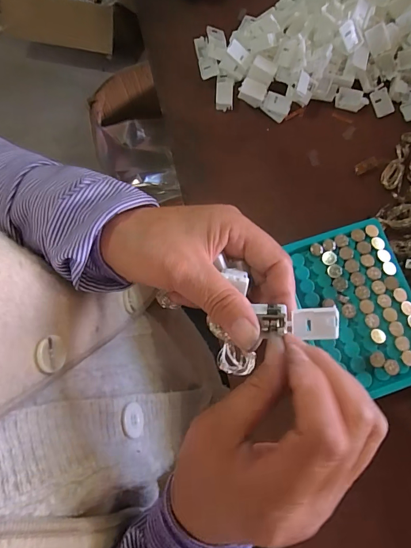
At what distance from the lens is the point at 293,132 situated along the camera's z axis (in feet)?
1.185

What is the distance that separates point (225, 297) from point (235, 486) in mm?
91

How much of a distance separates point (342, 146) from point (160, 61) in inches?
8.49

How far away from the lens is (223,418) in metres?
0.201

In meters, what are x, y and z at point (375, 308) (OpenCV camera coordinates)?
(0.138, 0.027, 0.285)

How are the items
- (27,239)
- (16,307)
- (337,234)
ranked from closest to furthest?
1. (16,307)
2. (27,239)
3. (337,234)

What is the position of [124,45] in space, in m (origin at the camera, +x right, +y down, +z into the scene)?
(-0.287, -0.821, 1.260)

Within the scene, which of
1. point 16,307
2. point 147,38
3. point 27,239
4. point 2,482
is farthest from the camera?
point 147,38

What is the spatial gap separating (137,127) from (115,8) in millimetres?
480

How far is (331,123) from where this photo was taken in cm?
36.1

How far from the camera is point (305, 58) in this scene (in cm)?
33.3

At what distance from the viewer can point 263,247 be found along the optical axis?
23.0 cm

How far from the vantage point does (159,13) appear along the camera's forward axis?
0.414m

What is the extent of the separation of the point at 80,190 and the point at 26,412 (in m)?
0.135

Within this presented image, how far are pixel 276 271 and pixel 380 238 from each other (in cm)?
12.8

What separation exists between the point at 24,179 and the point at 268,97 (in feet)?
0.798

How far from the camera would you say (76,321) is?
0.267 m

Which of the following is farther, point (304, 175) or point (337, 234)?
point (304, 175)

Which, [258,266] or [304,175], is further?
[304,175]

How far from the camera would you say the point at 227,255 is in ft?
0.804

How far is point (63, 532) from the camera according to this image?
214 millimetres

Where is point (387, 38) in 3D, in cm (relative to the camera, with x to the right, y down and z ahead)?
(18.6, -23.9, 33.1)

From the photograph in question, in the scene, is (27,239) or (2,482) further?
(27,239)
